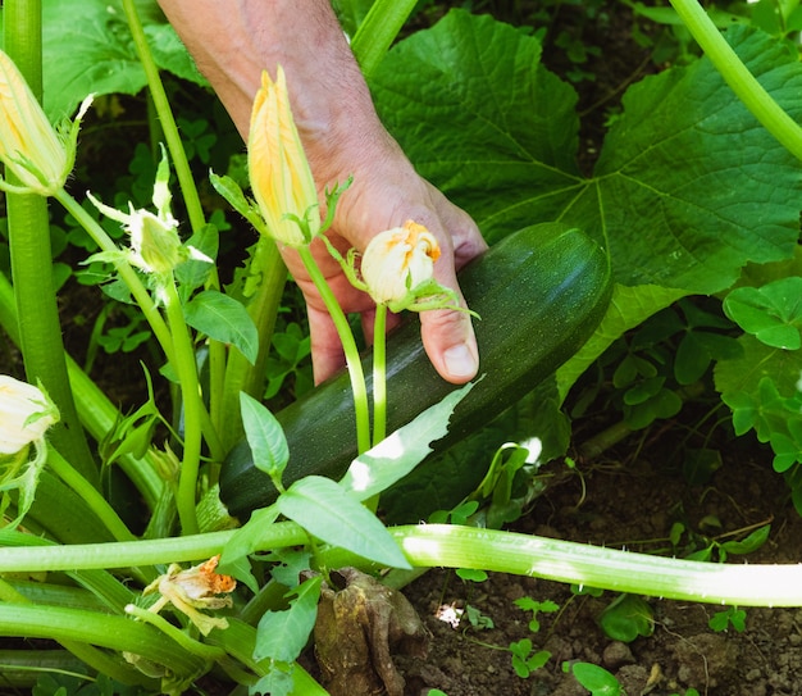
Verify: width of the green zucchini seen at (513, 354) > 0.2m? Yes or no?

No

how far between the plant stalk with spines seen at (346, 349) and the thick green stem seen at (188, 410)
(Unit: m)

0.105m

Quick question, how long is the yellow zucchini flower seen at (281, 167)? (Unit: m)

0.083m

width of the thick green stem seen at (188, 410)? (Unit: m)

0.010m

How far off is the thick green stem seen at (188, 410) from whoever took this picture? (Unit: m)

0.831m

